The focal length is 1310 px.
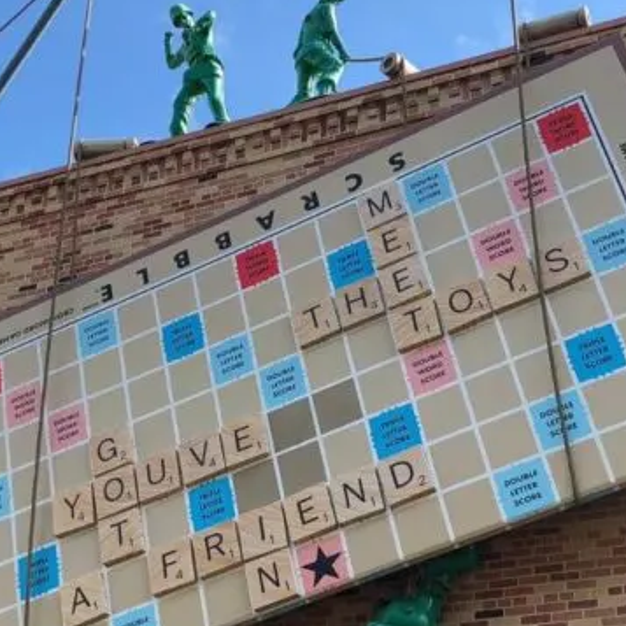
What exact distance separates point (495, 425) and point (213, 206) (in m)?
3.78

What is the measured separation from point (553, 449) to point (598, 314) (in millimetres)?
915

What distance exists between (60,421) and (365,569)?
281 centimetres

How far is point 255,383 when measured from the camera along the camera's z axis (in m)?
8.96

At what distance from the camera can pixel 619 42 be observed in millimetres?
8876

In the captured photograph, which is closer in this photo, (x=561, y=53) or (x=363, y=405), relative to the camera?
(x=363, y=405)

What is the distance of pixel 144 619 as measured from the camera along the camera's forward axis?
8.41 metres

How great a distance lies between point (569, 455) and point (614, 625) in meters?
1.05

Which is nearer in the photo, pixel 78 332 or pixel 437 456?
pixel 437 456

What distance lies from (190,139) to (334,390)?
337cm

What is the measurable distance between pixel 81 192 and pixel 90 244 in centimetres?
57

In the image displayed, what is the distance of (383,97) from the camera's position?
417 inches

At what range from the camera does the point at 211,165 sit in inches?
435

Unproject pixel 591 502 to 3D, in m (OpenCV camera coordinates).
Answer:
(1.70, 1.16, 7.99)

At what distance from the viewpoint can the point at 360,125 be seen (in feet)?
34.8

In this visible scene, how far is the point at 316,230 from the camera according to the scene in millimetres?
9366

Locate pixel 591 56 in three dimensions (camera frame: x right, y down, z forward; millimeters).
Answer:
(1843, -1684, 8920)

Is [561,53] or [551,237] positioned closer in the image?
[551,237]

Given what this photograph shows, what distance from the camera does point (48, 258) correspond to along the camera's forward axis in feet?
37.0

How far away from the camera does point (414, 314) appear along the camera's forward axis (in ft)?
28.4

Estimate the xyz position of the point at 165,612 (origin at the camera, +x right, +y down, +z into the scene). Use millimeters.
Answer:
(-954, 1939, 8366)
